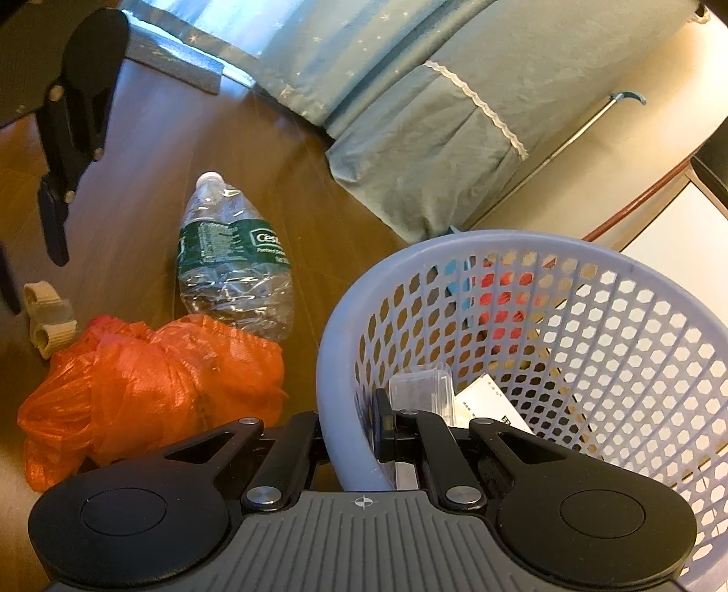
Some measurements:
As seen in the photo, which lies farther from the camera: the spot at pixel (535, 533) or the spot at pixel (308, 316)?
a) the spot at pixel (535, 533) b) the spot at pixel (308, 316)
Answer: b
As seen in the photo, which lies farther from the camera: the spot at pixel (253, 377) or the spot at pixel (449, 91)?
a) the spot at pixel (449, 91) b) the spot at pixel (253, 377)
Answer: a
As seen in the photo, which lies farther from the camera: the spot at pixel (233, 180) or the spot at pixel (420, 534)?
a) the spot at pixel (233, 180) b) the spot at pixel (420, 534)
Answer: a
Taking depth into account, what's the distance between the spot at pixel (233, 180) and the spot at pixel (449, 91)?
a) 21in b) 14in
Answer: a
